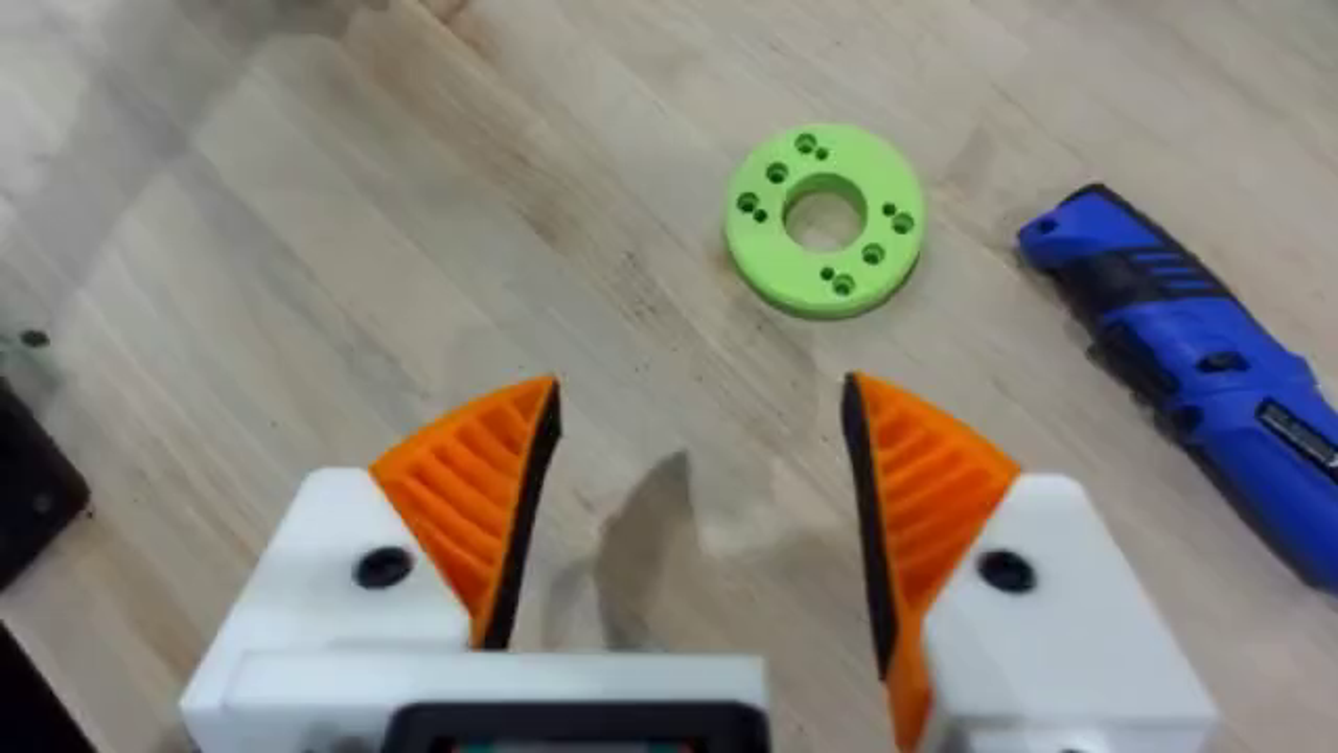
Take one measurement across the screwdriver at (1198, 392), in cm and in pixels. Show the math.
True size: about 5.7 cm
Endpoints: (1158, 429), (1266, 330)
Apparent size = sqrt((1266 - 1158)^2 + (429 - 330)^2) = 147 px
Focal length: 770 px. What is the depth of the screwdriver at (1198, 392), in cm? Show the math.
Depth = focal length * true size / apparent size = 770 * 5.7 / 147 = 29.9 cm
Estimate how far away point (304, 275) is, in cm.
38.4
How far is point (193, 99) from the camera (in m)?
0.410
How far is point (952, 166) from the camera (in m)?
0.361
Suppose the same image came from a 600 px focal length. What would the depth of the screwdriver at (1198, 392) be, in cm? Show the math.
Depth = focal length * true size / apparent size = 600 * 5.7 / 147 = 23.3 cm
